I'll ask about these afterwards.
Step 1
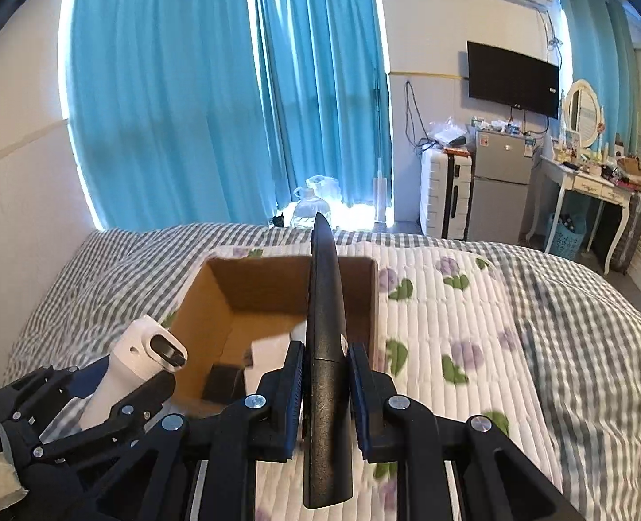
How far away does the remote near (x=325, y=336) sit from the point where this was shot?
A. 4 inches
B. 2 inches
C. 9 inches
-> A
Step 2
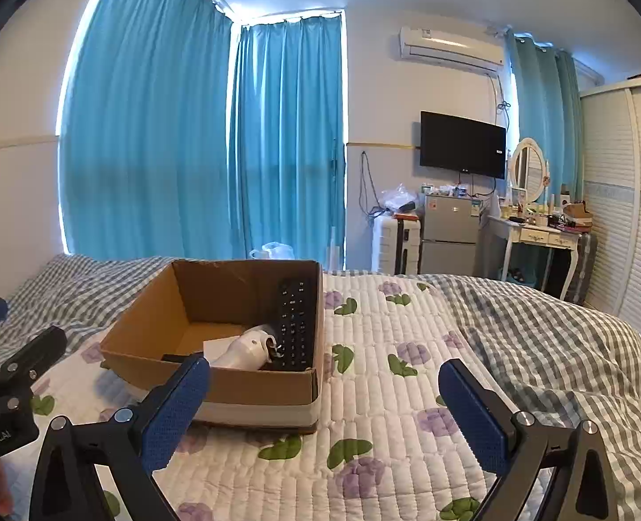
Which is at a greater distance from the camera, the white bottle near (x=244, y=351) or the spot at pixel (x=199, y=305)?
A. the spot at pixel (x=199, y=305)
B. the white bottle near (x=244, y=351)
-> A
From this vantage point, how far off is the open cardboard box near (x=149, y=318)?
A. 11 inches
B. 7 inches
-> A
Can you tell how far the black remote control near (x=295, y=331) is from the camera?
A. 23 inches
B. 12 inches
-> B
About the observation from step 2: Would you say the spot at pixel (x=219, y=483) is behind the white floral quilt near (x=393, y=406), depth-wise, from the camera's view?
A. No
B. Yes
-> A
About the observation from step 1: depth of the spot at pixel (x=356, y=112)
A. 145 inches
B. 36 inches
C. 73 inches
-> C
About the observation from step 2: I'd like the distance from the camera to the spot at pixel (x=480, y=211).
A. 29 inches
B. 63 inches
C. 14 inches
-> B
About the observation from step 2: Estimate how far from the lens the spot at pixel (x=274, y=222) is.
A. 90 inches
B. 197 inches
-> A
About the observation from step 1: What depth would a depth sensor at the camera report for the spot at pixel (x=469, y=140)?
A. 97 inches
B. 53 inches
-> B
